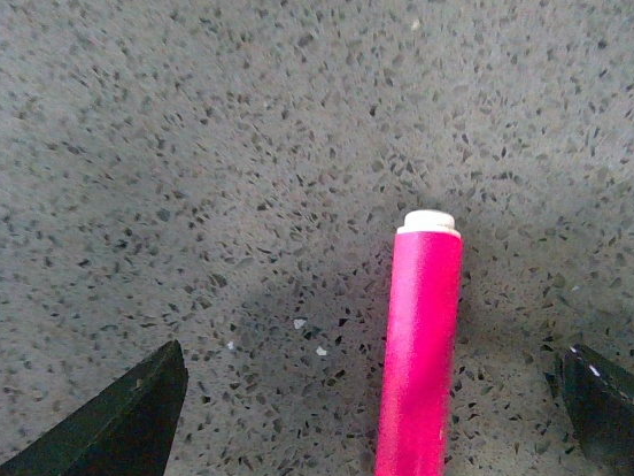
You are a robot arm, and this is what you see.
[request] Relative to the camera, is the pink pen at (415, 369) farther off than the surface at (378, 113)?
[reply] No.
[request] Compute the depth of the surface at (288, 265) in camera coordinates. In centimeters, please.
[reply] Around 11.6 centimeters.
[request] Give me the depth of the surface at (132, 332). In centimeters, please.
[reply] 11.9 centimeters.
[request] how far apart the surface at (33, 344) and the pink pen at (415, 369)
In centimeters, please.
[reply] Roughly 10.1 centimeters.
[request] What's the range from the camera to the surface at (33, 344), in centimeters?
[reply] Its depth is about 12.3 centimeters.
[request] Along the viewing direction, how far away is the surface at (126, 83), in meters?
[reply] The camera is 0.132 meters from the surface at (126, 83).
